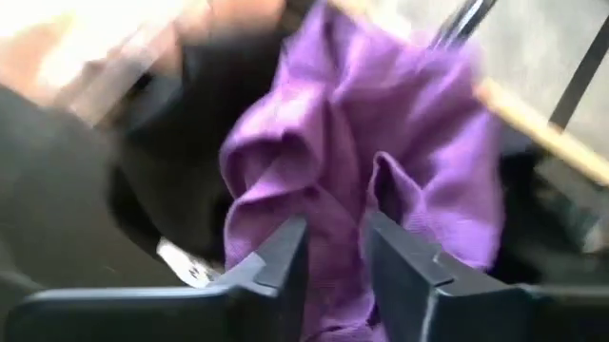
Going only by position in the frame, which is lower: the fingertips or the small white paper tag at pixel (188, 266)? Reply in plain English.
The small white paper tag at pixel (188, 266) is lower in the frame.
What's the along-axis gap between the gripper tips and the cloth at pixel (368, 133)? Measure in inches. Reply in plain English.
The gripper's remaining advance to be level with the cloth at pixel (368, 133) is 1.5 inches.
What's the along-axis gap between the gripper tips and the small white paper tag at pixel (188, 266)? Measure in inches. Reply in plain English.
The gripper's remaining advance to be level with the small white paper tag at pixel (188, 266) is 2.8 inches.
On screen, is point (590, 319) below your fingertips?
Yes.
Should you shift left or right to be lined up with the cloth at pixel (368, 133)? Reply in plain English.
To bring the tool in line with the cloth at pixel (368, 133), nudge it right.
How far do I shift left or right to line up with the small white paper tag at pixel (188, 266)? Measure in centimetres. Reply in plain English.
To line the gripper up with the small white paper tag at pixel (188, 266), it needs to move 8.9 centimetres left.
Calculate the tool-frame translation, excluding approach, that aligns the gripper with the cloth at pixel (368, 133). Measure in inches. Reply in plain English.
In the gripper frame, pointing the fingers straight at the cloth at pixel (368, 133) calls for a shift of 0.6 inches right and 0.9 inches up.
